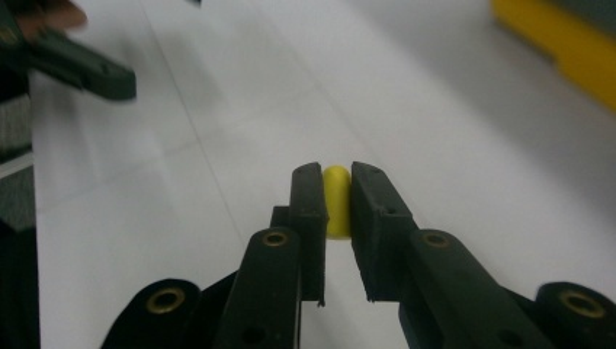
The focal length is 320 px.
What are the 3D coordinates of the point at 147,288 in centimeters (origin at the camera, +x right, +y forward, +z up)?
(-3.1, 6.1, -2.2)

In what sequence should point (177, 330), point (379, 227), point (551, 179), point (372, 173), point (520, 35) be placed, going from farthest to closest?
1. point (520, 35)
2. point (551, 179)
3. point (372, 173)
4. point (379, 227)
5. point (177, 330)

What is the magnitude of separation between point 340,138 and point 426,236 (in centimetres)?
13.5

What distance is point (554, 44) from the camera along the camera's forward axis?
0.669 feet

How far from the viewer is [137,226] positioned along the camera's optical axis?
0.184 m

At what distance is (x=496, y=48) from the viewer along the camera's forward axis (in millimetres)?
230

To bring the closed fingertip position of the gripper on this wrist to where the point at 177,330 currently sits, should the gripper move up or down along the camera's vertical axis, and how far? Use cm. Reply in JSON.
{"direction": "down", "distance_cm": 1.7}

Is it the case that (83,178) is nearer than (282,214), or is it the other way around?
(282,214)

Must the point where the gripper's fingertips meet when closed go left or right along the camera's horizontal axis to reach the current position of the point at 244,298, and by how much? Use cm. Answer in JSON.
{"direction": "left", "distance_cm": 2.0}

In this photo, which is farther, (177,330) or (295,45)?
(295,45)

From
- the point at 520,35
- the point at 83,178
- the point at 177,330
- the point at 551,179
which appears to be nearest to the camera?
the point at 177,330

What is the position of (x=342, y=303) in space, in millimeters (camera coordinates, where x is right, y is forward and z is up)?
(17, 153, -62)

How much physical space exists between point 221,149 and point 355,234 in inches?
5.50

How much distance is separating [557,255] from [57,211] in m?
0.281

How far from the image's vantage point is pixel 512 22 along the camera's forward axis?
224mm

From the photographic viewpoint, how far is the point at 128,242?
0.588 ft

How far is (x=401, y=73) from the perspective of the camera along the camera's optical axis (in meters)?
0.226

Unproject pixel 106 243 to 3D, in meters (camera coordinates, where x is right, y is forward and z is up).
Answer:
(-0.115, 0.180, -0.039)

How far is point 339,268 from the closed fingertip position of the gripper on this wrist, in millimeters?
64

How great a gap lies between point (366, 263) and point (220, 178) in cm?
13.6

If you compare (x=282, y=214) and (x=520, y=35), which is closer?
(x=282, y=214)

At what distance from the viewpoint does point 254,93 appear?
0.228 m

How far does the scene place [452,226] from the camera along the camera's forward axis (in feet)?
0.548

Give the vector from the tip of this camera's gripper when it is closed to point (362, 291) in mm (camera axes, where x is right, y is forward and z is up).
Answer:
(18, 43, -49)

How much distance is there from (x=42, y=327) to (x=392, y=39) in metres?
0.285

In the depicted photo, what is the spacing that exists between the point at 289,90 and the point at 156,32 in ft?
0.467

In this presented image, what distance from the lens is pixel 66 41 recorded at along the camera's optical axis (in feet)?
0.439
